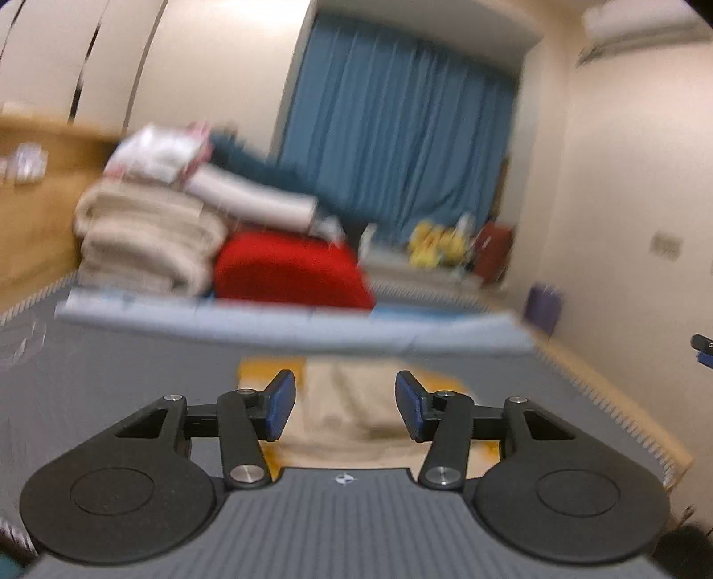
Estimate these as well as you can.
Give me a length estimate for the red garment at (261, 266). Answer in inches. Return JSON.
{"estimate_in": 21}

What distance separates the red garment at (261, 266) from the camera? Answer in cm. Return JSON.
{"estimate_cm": 110}

